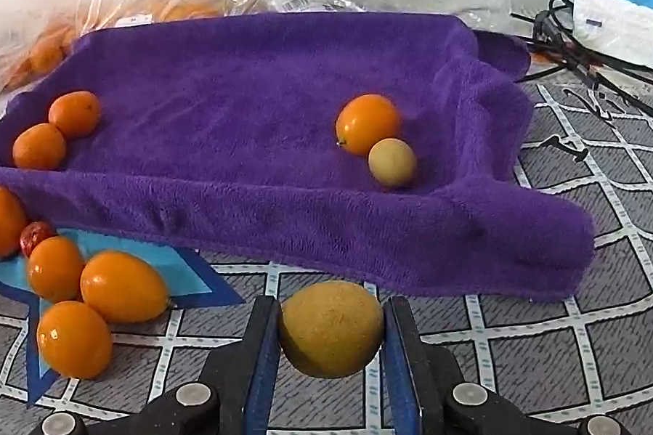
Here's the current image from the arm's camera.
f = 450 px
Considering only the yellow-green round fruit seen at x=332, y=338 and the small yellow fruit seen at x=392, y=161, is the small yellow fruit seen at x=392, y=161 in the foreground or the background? the background
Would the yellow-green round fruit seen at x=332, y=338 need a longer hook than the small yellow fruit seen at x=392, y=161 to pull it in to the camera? no
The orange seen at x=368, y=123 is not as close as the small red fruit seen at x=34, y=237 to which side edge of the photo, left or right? left
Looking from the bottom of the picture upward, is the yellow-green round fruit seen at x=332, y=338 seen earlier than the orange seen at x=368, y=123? yes
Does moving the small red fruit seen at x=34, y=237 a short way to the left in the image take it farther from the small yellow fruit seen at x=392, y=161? yes
